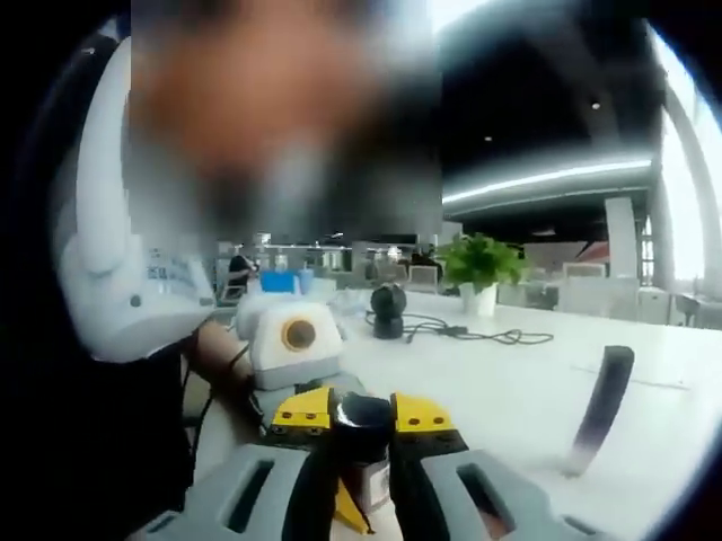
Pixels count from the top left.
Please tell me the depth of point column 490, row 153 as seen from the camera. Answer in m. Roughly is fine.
Around 2.70 m.
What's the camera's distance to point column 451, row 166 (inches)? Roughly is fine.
Maybe 130 in.
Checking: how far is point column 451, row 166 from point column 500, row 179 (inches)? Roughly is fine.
Around 34 in.
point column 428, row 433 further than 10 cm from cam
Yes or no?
no
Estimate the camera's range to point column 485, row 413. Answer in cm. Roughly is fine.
Maybe 25 cm.
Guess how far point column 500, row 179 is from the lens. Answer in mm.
Roughly 3288 mm from the viewpoint.
